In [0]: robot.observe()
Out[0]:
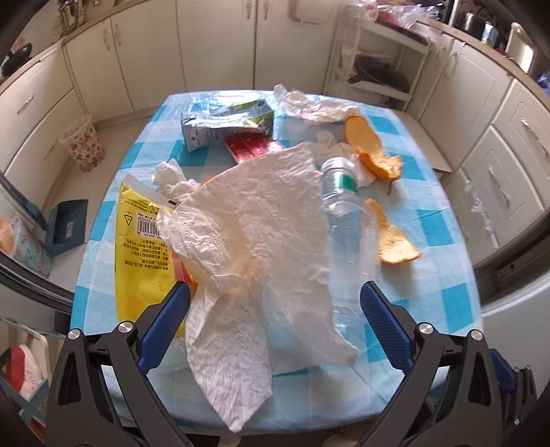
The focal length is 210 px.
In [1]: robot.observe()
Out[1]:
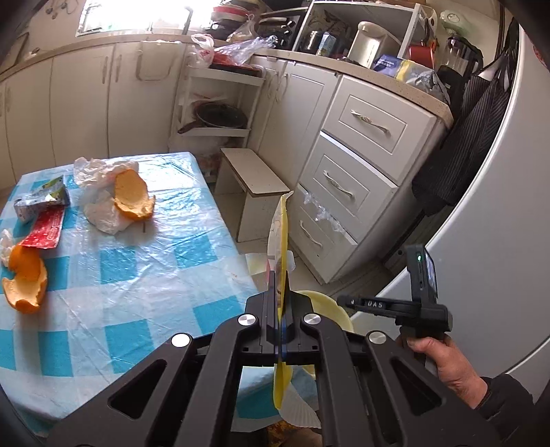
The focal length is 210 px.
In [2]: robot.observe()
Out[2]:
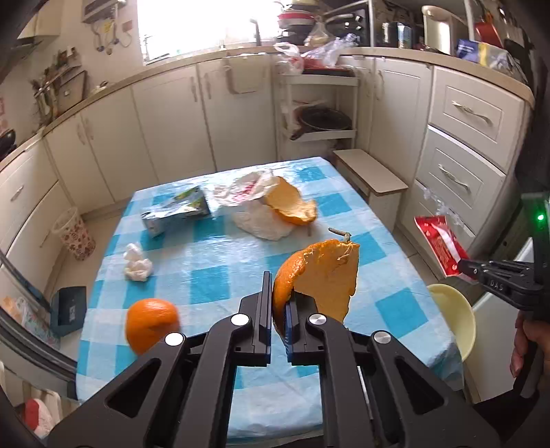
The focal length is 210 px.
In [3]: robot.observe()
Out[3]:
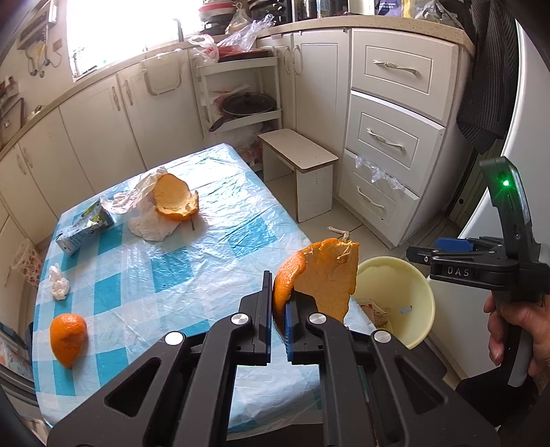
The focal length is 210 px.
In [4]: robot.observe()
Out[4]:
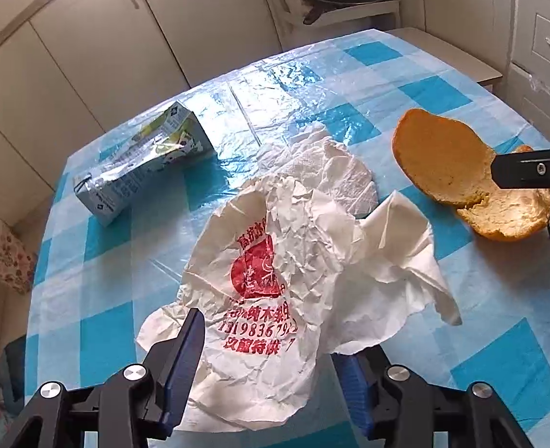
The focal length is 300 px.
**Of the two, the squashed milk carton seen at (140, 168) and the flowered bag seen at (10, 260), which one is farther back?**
The flowered bag.

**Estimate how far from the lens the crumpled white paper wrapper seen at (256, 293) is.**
About 13.0 centimeters.

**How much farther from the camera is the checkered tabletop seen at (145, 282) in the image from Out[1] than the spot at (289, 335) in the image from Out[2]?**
14.5 centimeters.

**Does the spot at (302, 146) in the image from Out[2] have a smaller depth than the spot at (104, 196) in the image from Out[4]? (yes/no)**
No.

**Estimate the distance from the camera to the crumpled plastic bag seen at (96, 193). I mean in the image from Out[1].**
About 28.2 centimeters.

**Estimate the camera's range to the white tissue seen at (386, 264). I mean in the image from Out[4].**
About 9.0 centimeters.

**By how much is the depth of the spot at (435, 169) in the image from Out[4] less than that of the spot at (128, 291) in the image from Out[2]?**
7.3 centimeters.

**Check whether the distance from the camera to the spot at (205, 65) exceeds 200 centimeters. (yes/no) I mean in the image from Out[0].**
No.

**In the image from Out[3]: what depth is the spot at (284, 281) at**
About 9.9 centimeters.

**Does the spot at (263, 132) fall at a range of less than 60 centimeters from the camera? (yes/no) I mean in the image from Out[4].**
Yes.

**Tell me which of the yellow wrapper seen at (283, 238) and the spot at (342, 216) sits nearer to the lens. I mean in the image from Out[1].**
The yellow wrapper seen at (283, 238).

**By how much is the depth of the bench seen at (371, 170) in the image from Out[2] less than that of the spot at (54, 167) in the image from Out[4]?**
16.0 centimeters.

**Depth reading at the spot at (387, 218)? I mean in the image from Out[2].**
About 80.4 centimeters.

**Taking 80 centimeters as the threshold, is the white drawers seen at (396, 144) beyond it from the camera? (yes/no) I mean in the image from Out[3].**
No.

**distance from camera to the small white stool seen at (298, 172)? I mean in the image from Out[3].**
About 73.0 centimeters.

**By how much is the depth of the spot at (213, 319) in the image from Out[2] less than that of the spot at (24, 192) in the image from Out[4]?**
73.0 centimeters.

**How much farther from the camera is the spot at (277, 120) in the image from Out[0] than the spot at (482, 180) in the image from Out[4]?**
14.2 centimeters.

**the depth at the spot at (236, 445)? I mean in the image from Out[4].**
About 12.1 centimeters.

